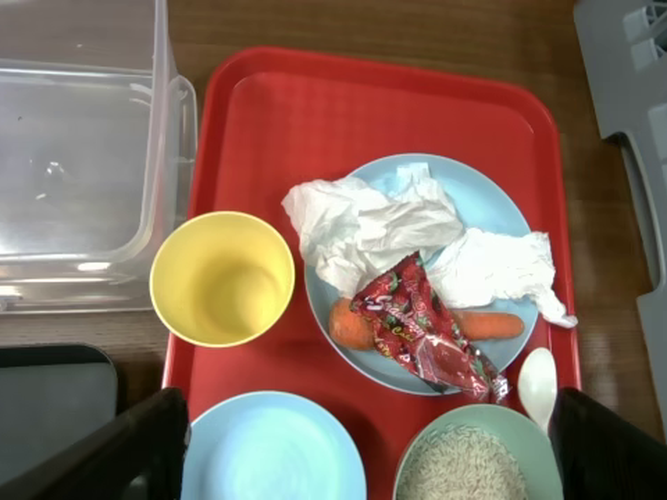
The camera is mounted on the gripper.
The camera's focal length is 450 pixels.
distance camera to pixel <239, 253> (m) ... 0.31
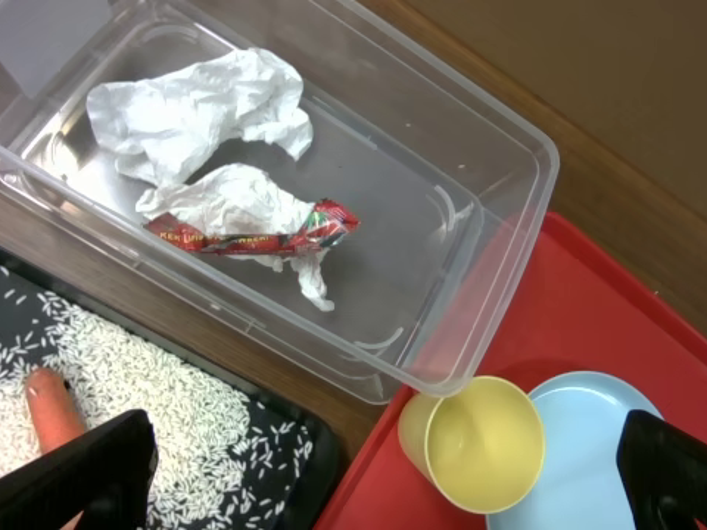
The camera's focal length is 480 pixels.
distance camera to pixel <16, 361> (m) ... 0.30
